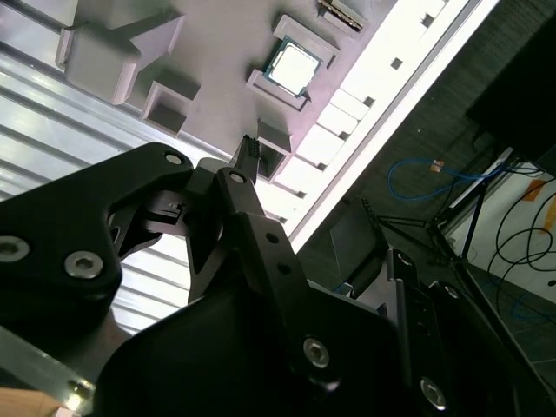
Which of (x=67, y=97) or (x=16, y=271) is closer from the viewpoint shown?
(x=16, y=271)

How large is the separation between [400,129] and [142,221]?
1.290 m

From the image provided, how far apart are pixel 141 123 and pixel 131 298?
0.257m

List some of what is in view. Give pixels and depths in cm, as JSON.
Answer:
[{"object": "tray", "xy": [217, 53], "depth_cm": 29.3}, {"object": "cpu", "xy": [291, 69], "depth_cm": 28.9}]

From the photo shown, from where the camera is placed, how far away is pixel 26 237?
63 mm

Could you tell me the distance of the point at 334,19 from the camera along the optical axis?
26.0cm

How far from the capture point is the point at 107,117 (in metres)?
0.330

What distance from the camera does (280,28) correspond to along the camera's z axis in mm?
273

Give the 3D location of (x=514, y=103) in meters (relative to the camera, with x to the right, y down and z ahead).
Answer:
(0.750, -0.322, 1.073)

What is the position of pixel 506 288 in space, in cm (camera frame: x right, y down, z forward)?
(110.3, 40.0, 163.9)

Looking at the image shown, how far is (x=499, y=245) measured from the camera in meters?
1.404

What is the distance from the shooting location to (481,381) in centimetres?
9.2

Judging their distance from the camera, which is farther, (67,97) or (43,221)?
(67,97)

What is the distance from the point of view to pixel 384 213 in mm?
1476

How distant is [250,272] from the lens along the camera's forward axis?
8.3 cm

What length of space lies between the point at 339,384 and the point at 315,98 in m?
0.286

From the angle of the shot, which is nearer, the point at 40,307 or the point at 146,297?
the point at 40,307

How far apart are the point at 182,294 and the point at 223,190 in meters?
0.399
